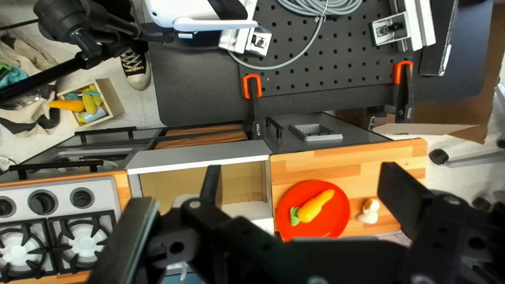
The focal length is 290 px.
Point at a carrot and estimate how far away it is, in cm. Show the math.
Location: (74, 105)
Edges: (48, 106), (84, 106)
Size in the image = 84 - 48 = 36 px
Physical size: about 13.1 cm
Distance from the camera = focal length * physical size / size in the image = 290 * 13.1 / 36 = 105.5 cm
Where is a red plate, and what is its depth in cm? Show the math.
Location: (326, 226)
Edges: (276, 212), (349, 206)
Size in the image = sqrt((349 - 276)^2 + (212 - 206)^2) = 73 px
Physical size: about 18.9 cm
Distance from the camera = focal length * physical size / size in the image = 290 * 18.9 / 73 = 75.1 cm
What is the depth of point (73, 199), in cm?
67.3
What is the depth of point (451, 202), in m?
0.116
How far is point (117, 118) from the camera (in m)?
1.182
